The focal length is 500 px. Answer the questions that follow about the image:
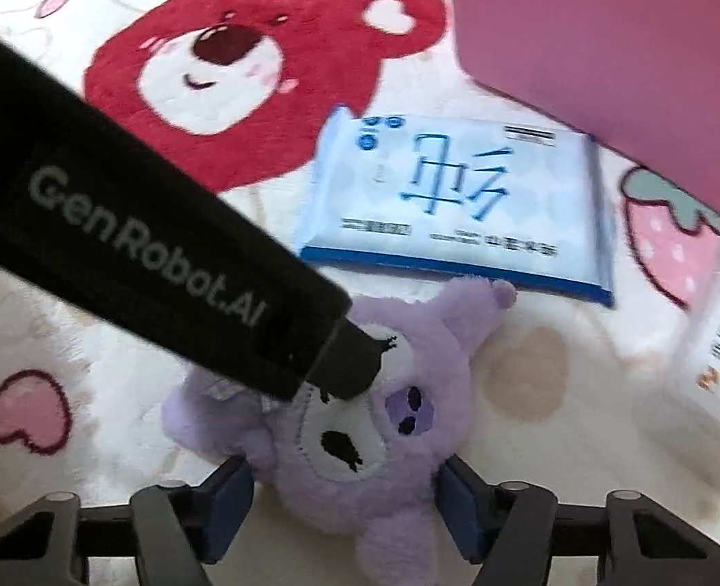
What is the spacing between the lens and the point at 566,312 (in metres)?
0.18

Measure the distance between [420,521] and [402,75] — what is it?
21.8cm

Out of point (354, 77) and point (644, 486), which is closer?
point (644, 486)

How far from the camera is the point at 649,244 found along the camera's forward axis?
19.0cm

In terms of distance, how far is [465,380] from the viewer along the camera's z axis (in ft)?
0.46

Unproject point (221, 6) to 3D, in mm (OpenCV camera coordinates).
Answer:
(-96, -208, 315)

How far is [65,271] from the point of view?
0.05m

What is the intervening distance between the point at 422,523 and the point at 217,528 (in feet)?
0.19

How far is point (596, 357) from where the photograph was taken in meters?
0.17

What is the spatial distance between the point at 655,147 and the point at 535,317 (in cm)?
10.0

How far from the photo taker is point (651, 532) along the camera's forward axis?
0.07 metres

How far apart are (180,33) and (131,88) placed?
0.190 ft

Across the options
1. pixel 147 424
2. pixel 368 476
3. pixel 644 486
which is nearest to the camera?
pixel 368 476

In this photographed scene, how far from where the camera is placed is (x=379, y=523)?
125 millimetres

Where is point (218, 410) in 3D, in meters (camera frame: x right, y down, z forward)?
(-0.039, 0.032, 0.135)

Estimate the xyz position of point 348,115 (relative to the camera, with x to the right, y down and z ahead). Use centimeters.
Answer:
(-0.5, -8.0, 21.9)

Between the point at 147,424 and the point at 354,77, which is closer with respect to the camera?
the point at 147,424

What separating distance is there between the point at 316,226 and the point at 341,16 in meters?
0.17

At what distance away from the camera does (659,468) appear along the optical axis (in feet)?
0.48

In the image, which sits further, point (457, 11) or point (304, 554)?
point (457, 11)

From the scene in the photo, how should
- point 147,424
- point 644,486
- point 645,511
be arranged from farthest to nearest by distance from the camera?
1. point 147,424
2. point 644,486
3. point 645,511

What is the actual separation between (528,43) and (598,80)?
0.113 feet

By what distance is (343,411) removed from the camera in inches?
5.10
